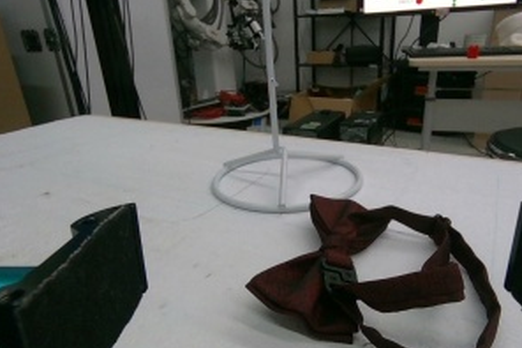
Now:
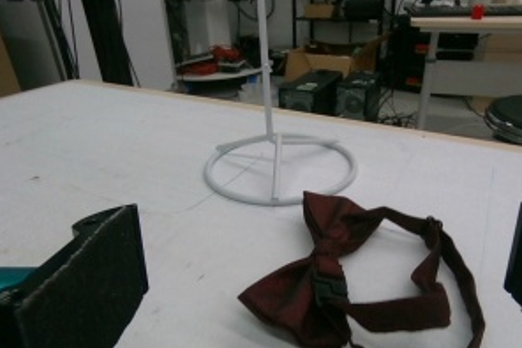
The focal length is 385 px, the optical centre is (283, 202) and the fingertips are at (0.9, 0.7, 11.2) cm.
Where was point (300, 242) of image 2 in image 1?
[308, 242]
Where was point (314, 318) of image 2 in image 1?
[324, 307]
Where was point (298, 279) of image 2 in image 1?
[307, 271]
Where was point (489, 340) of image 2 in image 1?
[506, 328]
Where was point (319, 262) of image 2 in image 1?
[328, 254]
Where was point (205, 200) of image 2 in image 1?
[212, 209]
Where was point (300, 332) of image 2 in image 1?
[310, 319]
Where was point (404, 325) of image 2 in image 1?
[417, 301]
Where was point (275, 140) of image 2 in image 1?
[282, 154]
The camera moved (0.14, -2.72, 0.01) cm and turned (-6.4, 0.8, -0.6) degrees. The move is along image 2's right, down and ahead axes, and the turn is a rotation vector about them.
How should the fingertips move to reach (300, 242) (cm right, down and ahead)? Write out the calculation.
Same point in image 1: (308, 242)
Lens distortion: small
With the camera's turn undone = (308, 242) rotated by (6.4, -0.8, 0.6) degrees = (302, 199)
Disparity in y = 199 - 242 = -43 px
Pixels from centre = 199 - 202 = -3 px
Depth = (focal length × move down - pixels from centre × move ahead) / disparity = (385 × (-2.72) - (-3) × 0.01) / (-43) = (-1047.2 - (-0.03)) / (-43) = -1047.17 / (-43) = 24.4 cm
Right of the camera = (x - centre x) × depth / focal length = (300 - 283) × 24.4 / 385 = 1.1 cm
Down from the camera = (y - centre y) × depth / focal length = (242 - 202) × 24.4 / 385 = 2.5 cm
From the fingertips = (right, down, depth) - fingertips = (1.1, 2.5, 24.4) - (0.9, 0.7, 11.2) = (0.2, 1.8, 13.2) cm
Is that point where the fingertips would close? no
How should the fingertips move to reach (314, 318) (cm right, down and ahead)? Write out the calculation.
Same point in image 1: (324, 307)
Lens distortion: small
With the camera's turn undone = (324, 307) rotated by (6.4, -0.8, 0.6) degrees = (317, 262)
Disparity in y = 262 - 318 = -56 px
Pixels from centre = 262 - 202 = 60 px
Depth = (focal length × move down - pixels from centre × move ahead) / disparity = (385 × (-2.72) - 60 × 0.01) / (-56) = (-1047.2 - 0.6) / (-56) = -1047.8 / (-56) = 18.7 cm
Right of the camera = (x - centre x) × depth / focal length = (314 - 283) × 18.7 / 385 = 1.5 cm
Down from the camera = (y - centre y) × depth / focal length = (318 - 202) × 18.7 / 385 = 5.6 cm
From the fingertips = (right, down, depth) - fingertips = (1.5, 5.6, 18.7) - (0.9, 0.7, 11.2) = (0.6, 4.9, 7.5) cm
Is that point where the fingertips would close? no
